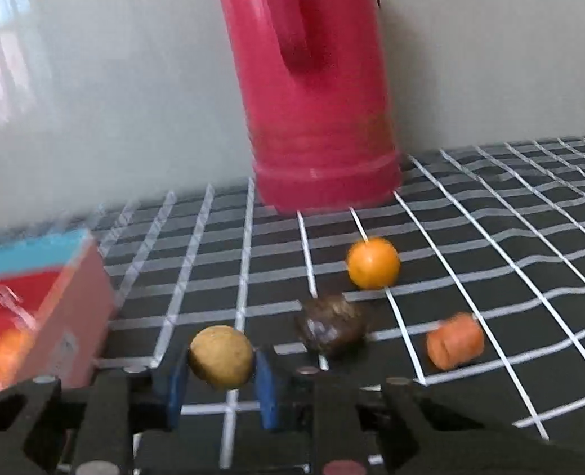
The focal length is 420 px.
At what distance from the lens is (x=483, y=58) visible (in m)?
0.461

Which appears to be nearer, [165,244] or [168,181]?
[165,244]

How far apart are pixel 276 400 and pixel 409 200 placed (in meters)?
0.308

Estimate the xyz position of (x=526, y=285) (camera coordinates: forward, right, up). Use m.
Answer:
(0.239, 0.152, -0.028)

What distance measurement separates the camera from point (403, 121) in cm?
49.0

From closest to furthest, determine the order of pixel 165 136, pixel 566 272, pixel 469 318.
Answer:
1. pixel 469 318
2. pixel 566 272
3. pixel 165 136

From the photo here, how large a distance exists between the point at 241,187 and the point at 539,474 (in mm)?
438

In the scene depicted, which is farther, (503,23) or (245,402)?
(503,23)

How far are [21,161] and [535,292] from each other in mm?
583

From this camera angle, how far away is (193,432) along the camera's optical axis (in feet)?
0.579

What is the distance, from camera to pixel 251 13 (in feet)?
1.009

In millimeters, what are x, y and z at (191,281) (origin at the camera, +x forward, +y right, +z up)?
(300, -74, -32)

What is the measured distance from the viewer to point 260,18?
303 mm

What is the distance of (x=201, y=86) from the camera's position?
1.501 feet

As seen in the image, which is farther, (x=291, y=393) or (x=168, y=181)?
(x=168, y=181)

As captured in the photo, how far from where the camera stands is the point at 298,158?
0.363 metres

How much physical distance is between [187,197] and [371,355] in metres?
0.317

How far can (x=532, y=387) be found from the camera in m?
0.170

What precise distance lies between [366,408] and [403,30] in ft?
1.540

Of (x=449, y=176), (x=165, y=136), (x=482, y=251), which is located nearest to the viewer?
(x=482, y=251)

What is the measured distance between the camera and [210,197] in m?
0.453

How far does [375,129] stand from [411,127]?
157 millimetres

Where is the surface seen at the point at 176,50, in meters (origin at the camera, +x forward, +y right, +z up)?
(0.438, -0.127, 0.218)
